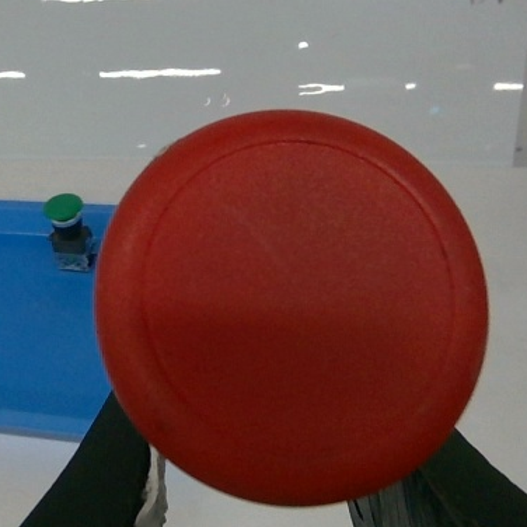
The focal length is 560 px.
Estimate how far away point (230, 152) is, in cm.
6.4
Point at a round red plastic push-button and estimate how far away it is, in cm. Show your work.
Position in the image: (290, 303)
Edge pixels: (94, 308), (488, 308)
Apparent span = 488 - 94 = 394 px
Physical span: about 4.4 cm
Depth = focal length * physical span / apparent span = 560 * 4.4 / 394 = 6.3 cm
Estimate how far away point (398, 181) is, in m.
0.06
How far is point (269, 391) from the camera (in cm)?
6.0
